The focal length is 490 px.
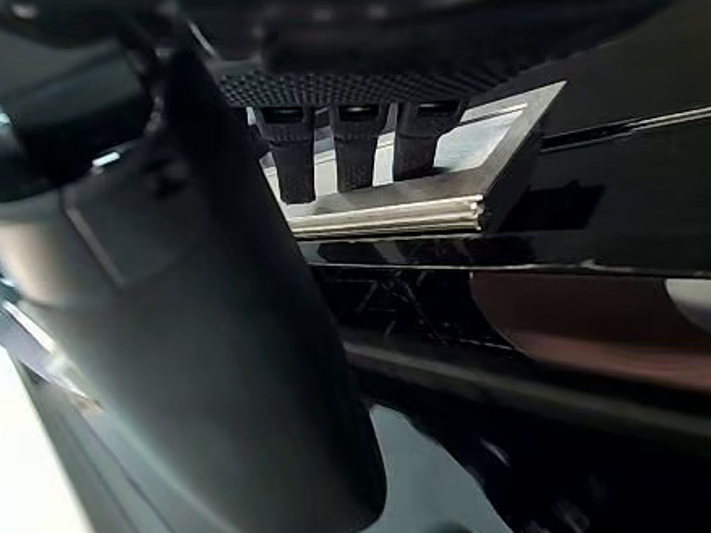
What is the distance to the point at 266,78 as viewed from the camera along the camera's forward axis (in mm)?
66

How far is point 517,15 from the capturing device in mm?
50

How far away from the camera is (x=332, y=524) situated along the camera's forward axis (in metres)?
0.083

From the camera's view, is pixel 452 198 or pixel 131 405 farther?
pixel 452 198

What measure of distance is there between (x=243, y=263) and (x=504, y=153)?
0.086 meters

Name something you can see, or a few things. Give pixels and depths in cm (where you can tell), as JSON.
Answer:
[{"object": "pink dish", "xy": [604, 336]}, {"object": "metal strip", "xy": [412, 208], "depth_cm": 12.3}]

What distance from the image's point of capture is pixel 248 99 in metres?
0.075

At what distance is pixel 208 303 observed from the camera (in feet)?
0.201

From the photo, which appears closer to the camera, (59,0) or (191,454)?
(59,0)

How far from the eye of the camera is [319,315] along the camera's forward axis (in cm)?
7.6

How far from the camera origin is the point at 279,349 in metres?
0.069

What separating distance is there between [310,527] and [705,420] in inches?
3.51

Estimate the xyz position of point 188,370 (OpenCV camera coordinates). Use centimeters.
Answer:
(-2.2, 1.4, 6.4)

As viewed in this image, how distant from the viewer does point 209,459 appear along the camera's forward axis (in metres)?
0.071

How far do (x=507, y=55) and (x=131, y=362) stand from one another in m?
0.060

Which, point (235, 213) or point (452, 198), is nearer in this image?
point (235, 213)

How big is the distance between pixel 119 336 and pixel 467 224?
0.084 meters

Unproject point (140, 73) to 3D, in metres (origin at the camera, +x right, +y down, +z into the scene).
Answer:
(-0.023, -0.021, 0.051)
